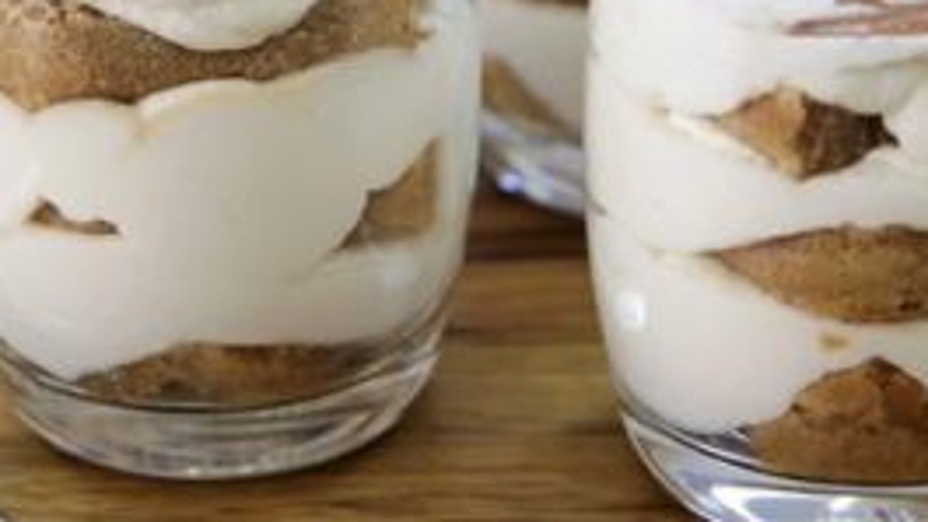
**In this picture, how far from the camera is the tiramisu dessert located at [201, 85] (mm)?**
576 mm

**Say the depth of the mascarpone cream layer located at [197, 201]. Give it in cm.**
58.3 cm

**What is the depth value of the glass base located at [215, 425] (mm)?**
601 mm

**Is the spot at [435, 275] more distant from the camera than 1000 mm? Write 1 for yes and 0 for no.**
0

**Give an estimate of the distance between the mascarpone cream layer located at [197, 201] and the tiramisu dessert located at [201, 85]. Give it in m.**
0.016 m

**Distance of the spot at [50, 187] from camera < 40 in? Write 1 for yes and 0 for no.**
1

